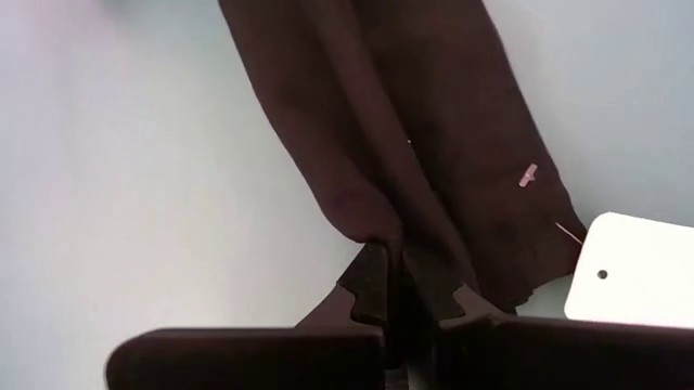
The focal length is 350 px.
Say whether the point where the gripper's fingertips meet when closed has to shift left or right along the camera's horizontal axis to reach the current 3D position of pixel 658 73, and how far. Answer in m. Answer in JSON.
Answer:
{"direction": "right", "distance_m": 0.076}

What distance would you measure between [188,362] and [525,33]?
12.7 cm

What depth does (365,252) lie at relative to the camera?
0.304 feet

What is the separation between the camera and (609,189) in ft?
0.337

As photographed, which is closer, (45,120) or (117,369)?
(117,369)

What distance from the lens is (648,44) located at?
0.326 ft

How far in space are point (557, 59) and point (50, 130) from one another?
270 mm

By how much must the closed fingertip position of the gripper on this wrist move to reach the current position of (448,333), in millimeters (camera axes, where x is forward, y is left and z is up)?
(-53, -5, -4)

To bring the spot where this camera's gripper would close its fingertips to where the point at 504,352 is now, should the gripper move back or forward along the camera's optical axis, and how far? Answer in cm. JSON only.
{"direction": "back", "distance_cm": 7.0}

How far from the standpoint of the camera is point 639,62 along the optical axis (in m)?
0.100

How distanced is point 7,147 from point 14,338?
0.122m

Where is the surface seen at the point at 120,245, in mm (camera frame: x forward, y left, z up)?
(190, 126, -26)

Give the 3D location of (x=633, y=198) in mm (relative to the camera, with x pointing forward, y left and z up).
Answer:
(100, -82, -1)

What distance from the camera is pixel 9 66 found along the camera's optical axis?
23.1cm

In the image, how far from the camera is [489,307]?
0.213ft

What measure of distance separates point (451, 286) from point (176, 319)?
0.502 feet

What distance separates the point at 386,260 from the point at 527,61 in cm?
8.0

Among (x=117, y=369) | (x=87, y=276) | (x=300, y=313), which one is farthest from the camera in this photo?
(x=87, y=276)

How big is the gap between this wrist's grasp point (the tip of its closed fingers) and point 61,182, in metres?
0.211

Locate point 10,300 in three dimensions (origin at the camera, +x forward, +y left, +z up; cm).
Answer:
(22.1, 21.7, -6.6)

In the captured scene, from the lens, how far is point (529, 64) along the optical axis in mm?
112

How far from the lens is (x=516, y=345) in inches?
1.45

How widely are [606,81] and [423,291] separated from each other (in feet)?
0.288

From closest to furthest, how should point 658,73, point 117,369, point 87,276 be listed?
point 117,369
point 658,73
point 87,276

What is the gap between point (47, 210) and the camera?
21.2 cm

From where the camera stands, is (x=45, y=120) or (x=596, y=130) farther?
(x=45, y=120)

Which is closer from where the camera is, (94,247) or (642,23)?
(642,23)
